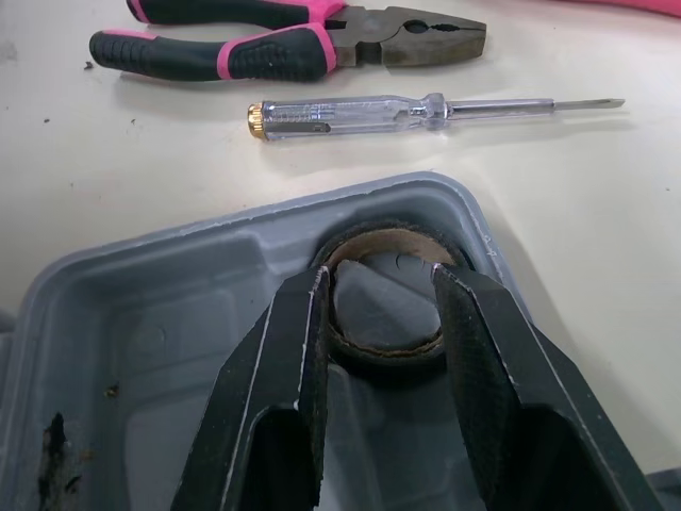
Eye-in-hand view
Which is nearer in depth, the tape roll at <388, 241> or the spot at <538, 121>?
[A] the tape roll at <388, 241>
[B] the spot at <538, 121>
A

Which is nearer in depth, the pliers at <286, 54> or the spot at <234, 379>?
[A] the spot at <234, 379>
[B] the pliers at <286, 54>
A

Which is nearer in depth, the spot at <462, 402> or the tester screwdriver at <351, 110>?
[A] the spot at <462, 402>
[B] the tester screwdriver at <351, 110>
A

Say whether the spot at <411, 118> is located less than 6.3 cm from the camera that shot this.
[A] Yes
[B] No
B

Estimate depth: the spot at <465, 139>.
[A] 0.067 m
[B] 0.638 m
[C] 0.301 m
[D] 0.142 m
D

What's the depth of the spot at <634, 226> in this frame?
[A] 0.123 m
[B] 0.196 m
A

